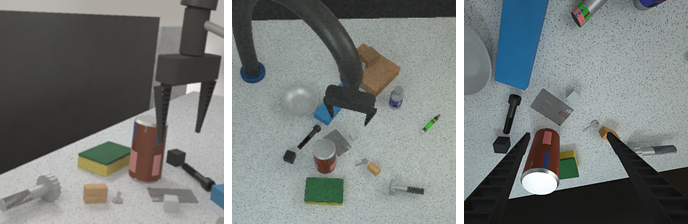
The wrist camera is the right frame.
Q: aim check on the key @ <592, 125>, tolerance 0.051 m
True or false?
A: False.
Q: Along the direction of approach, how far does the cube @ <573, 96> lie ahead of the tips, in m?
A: Approx. 0.102 m.
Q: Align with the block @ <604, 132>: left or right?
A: My answer: right.
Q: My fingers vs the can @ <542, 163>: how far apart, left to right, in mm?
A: About 39 mm left.
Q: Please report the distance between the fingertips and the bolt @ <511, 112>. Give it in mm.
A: It measures 157 mm.
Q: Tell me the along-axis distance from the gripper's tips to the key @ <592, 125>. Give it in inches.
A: 4.8 in in the pointing direction.
